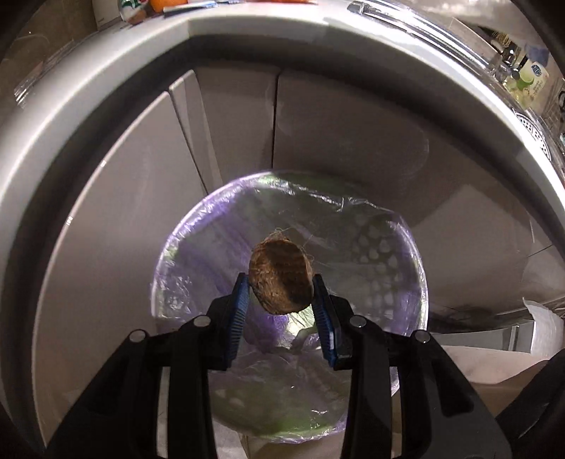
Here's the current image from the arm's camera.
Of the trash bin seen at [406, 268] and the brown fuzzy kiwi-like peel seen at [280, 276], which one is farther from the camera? The trash bin, I'd say.
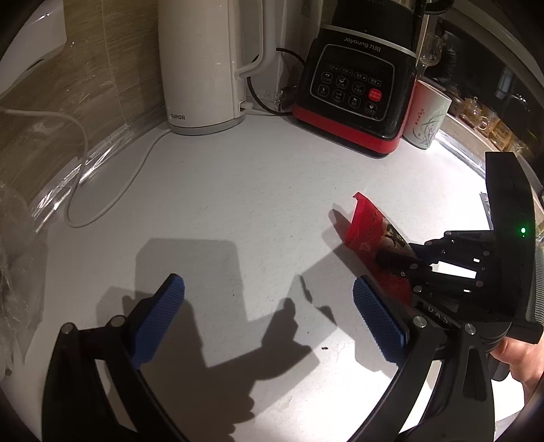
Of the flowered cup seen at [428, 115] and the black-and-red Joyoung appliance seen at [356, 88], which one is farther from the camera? The flowered cup, I'd say.
